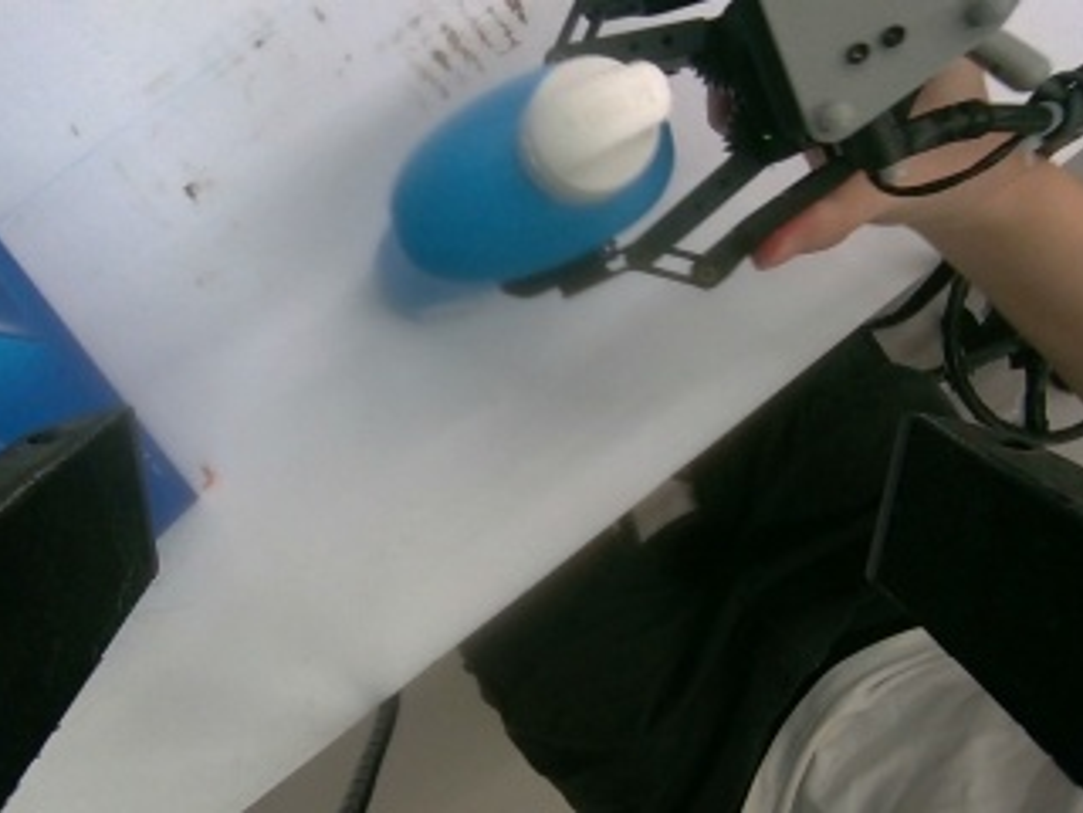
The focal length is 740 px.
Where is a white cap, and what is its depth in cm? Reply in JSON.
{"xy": [597, 110], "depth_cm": 17.1}
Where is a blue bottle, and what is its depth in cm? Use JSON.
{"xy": [539, 174], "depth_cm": 18.3}
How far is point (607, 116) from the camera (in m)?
0.171
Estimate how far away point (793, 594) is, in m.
0.520
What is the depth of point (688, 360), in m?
0.385
